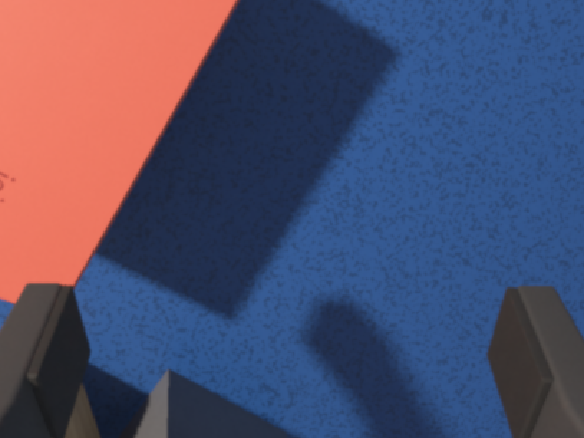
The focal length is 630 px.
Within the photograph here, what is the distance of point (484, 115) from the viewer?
221 mm

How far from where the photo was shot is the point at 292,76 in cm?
20.5

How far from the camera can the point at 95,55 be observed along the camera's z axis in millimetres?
141

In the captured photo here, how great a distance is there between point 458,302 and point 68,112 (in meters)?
0.162

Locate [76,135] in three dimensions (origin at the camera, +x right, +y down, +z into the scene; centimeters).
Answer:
(-5.1, -2.0, 14.6)

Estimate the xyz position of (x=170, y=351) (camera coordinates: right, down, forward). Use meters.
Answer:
(-0.044, 0.047, 0.228)

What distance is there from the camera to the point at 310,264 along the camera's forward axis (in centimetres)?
22.7

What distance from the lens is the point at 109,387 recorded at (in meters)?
0.228

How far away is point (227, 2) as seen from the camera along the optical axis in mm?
142

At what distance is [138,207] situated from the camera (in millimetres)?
210

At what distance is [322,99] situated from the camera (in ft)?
0.687
